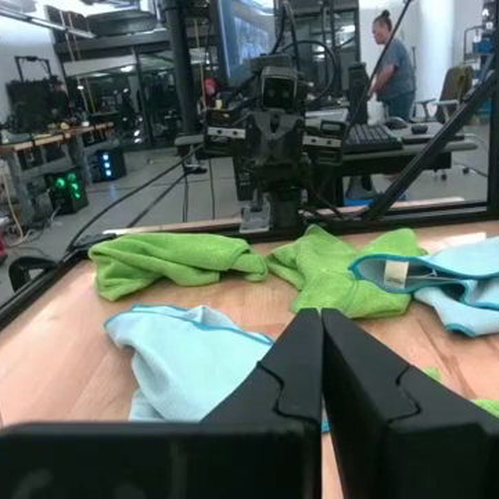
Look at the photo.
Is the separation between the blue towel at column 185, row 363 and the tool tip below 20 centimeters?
No
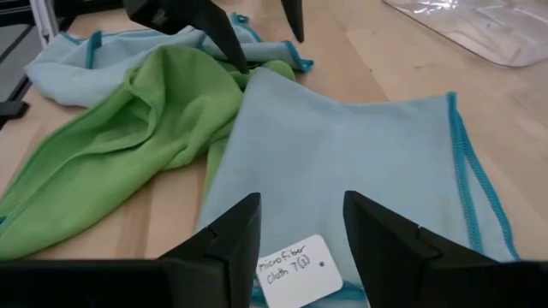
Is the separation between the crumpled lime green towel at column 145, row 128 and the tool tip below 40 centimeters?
Yes
